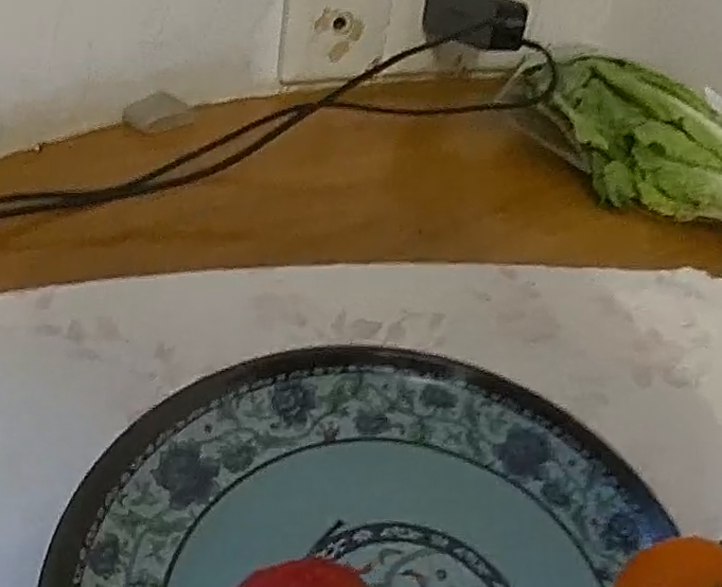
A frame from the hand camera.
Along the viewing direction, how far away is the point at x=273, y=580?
4 inches
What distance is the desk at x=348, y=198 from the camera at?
13 inches
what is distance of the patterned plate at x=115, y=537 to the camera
6 inches
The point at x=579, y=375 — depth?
10 inches
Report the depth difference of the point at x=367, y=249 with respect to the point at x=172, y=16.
-2 inches
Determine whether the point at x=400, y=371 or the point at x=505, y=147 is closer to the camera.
the point at x=400, y=371
